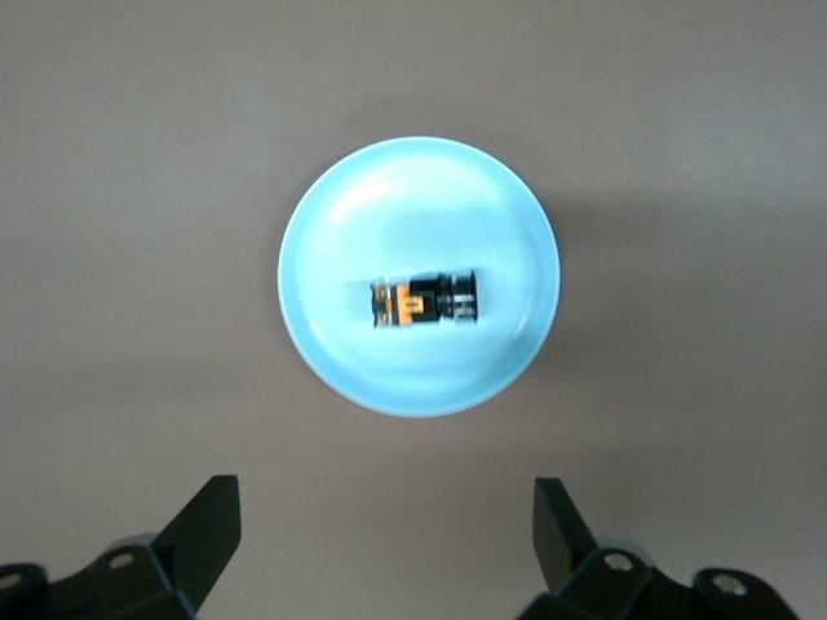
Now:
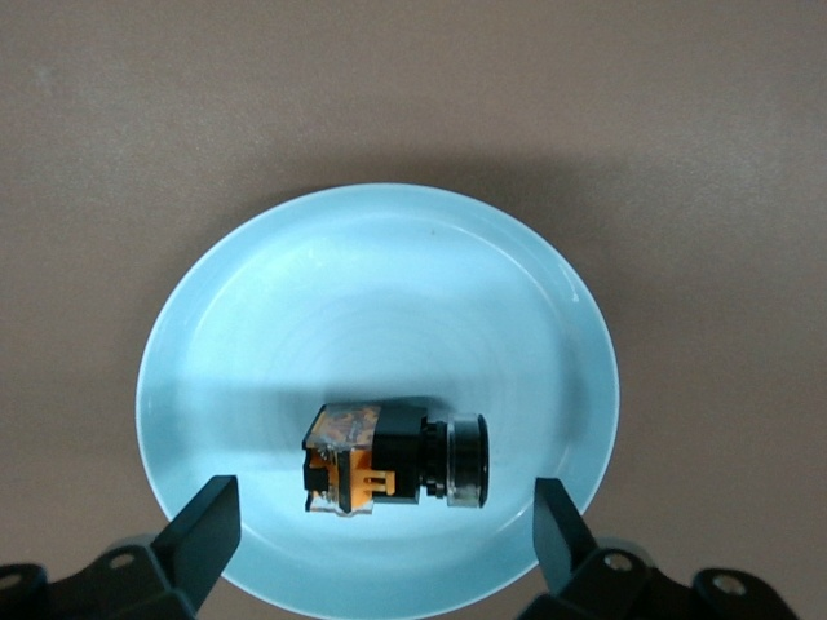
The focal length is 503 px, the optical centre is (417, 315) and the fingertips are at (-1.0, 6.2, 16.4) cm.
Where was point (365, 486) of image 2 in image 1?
[406, 308]
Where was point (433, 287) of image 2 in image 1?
[444, 201]
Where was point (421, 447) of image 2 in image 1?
[437, 287]
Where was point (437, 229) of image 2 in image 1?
[445, 166]
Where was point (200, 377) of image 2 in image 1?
[312, 265]
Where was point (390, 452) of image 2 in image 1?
[419, 288]
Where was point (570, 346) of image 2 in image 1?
[529, 236]
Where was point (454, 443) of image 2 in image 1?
[455, 285]
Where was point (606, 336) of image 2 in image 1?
[549, 228]
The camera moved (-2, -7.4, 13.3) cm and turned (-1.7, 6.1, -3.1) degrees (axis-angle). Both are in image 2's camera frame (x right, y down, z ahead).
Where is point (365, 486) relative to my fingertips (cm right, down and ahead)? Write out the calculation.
Same point in image 1: (406, 308)
Lens distortion: small
Corrected for the turn = (406, 308) rotated by (1.7, -6.1, 3.1) degrees = (353, 291)
Disparity in y = 291 - 486 = -195 px
Pixels from centre = 291 - 315 = -24 px
Depth = (focal length * move down - pixels from centre * move ahead) / disparity = (503 * (-7.4) - (-24) * 13.3) / (-195) = (-3722.2 - (-319.2)) / (-195) = -3403 / (-195) = 17.5 cm
Right of the camera = (x - centre x) * depth / focal length = (365 - 417) * 17.5 / 503 = -1.8 cm
Down from the camera = (y - centre y) * depth / focal length = (486 - 315) * 17.5 / 503 = 5.9 cm
Offset = (right, down, depth) - fingertips = (-1.8, 5.9, 17.5) - (-1.0, 6.2, 16.4) = (-0.8, -0.3, 1.1) cm
Between the fingers? maybe
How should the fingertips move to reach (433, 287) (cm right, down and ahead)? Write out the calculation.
Same point in image 1: (444, 201)
Lens distortion: small
Corrected for the turn = (444, 201) rotated by (1.7, -6.1, 3.1) degrees = (397, 185)
Disparity in y = 185 - 287 = -102 px
Pixels from centre = 185 - 315 = -130 px
Depth = (focal length * move down - pixels from centre * move ahead) / disparity = (503 * (-7.4) - (-130) * 13.3) / (-102) = (-3722.2 - (-1729)) / (-102) = -1993.2 / (-102) = 19.5 cm
Right of the camera = (x - centre x) * depth / focal length = (433 - 417) * 19.5 / 503 = 0.6 cm
Down from the camera = (y - centre y) * depth / focal length = (287 - 315) * 19.5 / 503 = -1.1 cm
Offset = (right, down, depth) - fingertips = (0.6, -1.1, 19.5) - (-1.0, 6.2, 16.4) = (1.6, -7.3, 3.1) cm
Between the fingers? no
